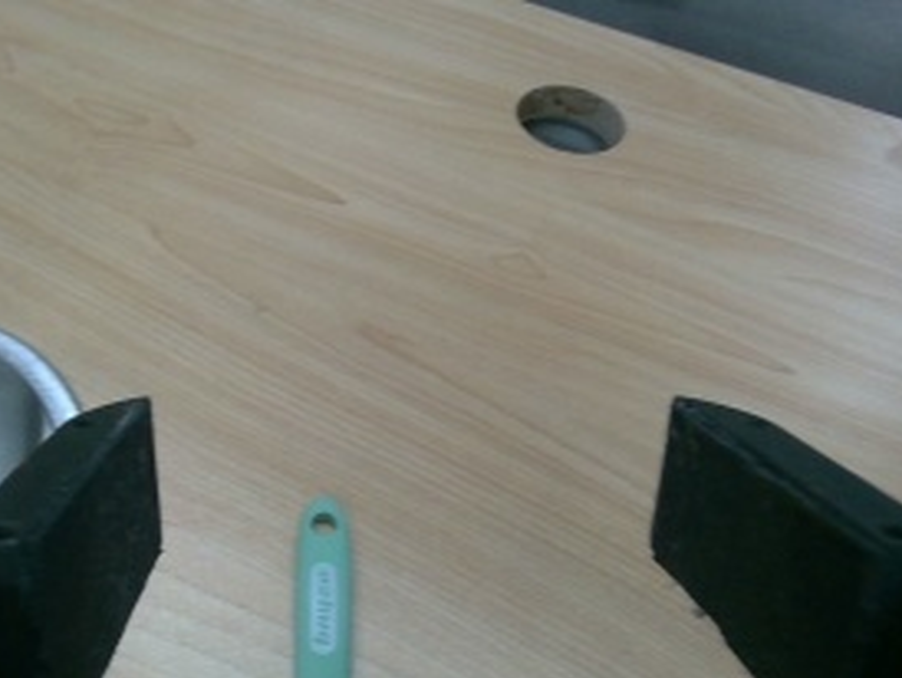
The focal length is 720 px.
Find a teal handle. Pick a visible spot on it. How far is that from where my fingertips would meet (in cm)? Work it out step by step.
Where the fingertips would meet: pixel (404, 436), depth ≈ 11.2 cm
Teal handle: pixel (320, 544), depth ≈ 20.6 cm
Ahead = object depth − fingertip depth = 20.6 − 11.2 = 9.4 cm
Right of the fingertips ≈ -1.6 cm
Down from the fingertips ≈ 3.7 cm
Total distance = √(ahead² + right² + down²) = √(9.4² + (-1.6)² + 3.7²) = 10.2 cm
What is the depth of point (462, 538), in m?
0.210
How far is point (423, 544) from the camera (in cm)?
20.8
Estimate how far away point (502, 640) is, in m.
0.195
